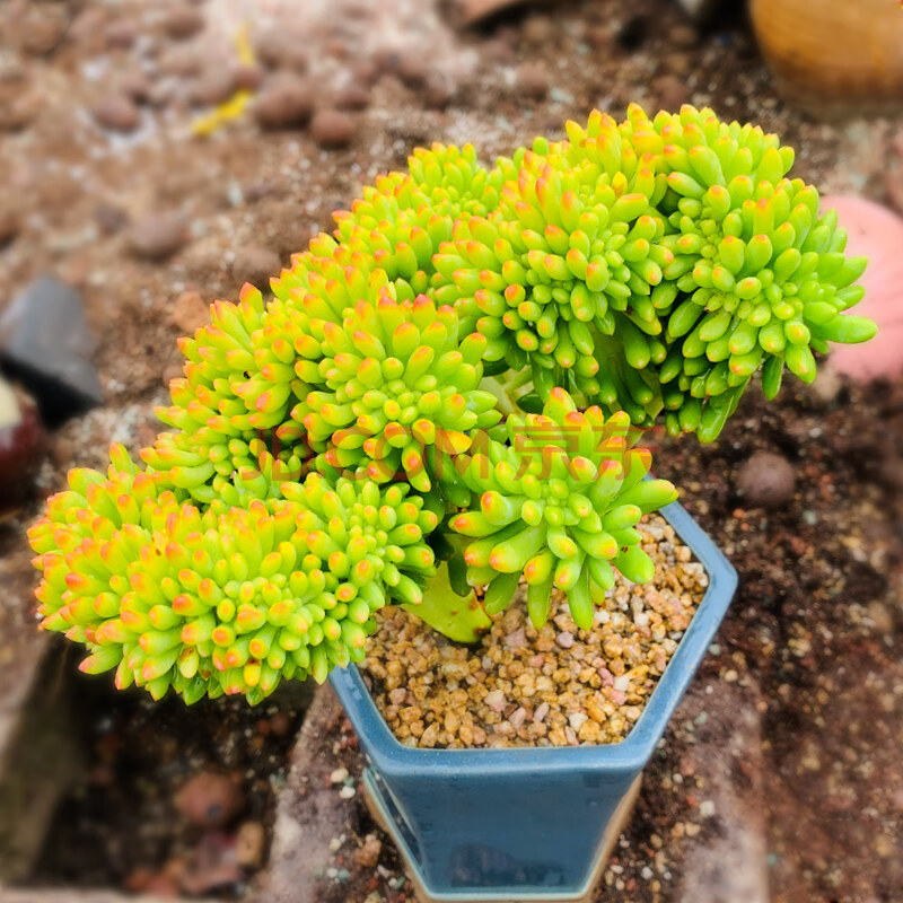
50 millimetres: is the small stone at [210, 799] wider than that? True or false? False
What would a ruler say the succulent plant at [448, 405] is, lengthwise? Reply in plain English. 191 millimetres or so.
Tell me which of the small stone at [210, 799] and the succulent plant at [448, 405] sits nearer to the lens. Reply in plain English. The succulent plant is closer to the camera.
